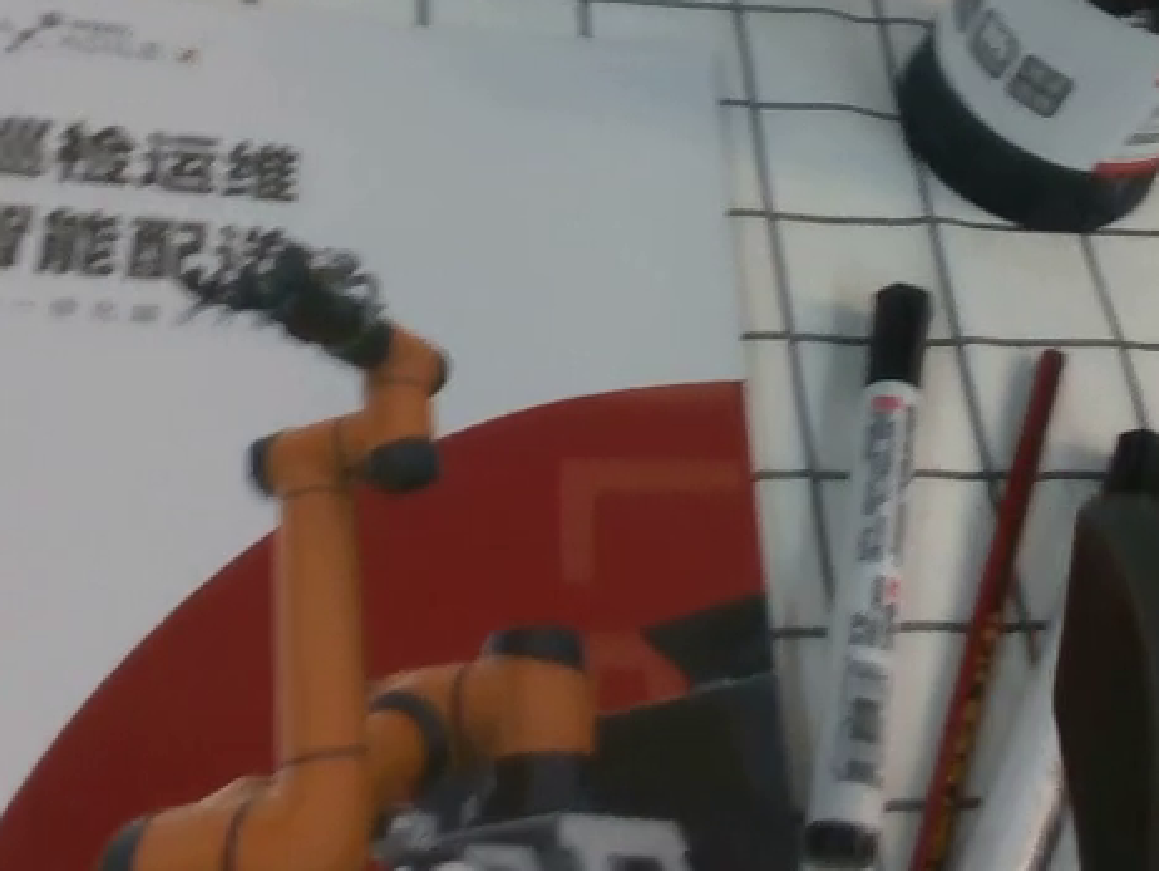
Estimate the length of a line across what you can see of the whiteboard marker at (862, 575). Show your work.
Real size ≈ 1.3 cm
Edge pixels: (839, 573), (899, 580)
Size in pixels = √((899 - 839)² + (580 - 573)²) = 60 px
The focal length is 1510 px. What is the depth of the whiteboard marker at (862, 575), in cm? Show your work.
Distance from the camera = focal length · real size / size in pixels = 1510 · 1.3 / 60 = 32.7 cm
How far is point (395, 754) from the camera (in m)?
0.314
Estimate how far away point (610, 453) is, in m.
0.364
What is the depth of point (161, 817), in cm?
29.8
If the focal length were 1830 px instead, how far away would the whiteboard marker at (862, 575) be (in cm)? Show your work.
Distance from the camera = focal length · real size / size in pixels = 1830 · 1.3 / 60 = 39.6 cm
